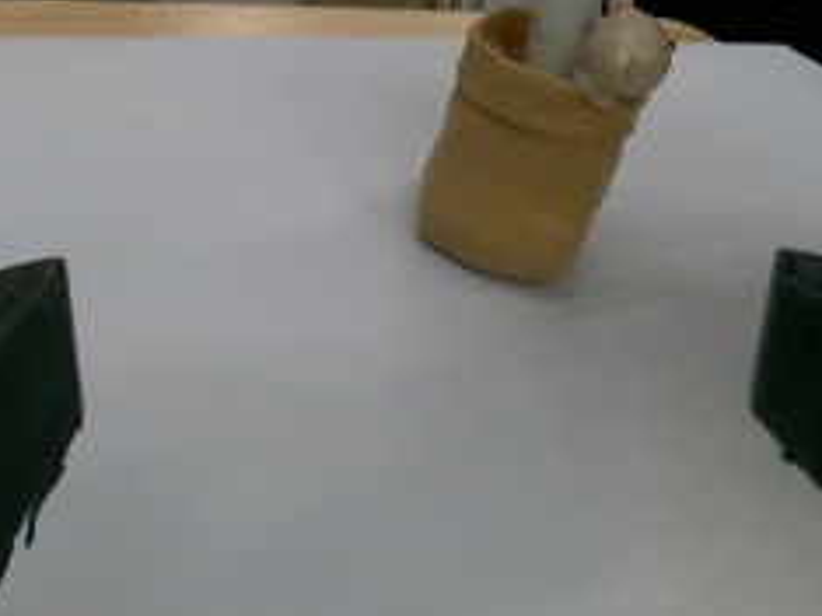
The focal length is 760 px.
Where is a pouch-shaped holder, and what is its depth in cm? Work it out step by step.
Position in the image: (522, 162)
Opposite edges: (473, 267), (553, 77)
Span in the image = √((553 - 473)² + (267 - 77)²) = 206 px
Actual span ≈ 7.4 cm
Distance from the camera = focal length · actual span / span in the image = 760 · 7.4 / 206 = 27.3 cm
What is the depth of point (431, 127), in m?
0.372
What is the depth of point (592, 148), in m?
0.254
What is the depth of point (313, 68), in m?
0.401
